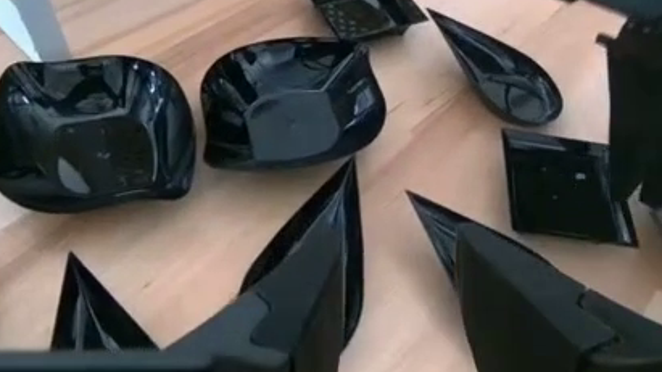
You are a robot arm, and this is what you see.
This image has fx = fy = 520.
Is the spot at pixel [432, 210] nearer than 100 mm to the camera or not? Reply YES or NO.
NO
How much distance separates the camera from the spot at pixel [52, 269]?
225 mm
What's the depth to the spot at pixel [556, 153]?
274 mm
From where this photo was taken, how far away is the spot at pixel [186, 298]?
224 mm
the depth at the spot at pixel [142, 163]?
243 mm
I want to know how far the spot at pixel [440, 250] is from the spot at pixel [186, 298].
110 mm
How far does the spot at pixel [41, 295] lie from the point of view of this shot?
218 mm
What's the camera depth reading for the spot at pixel [440, 250]?
227 mm
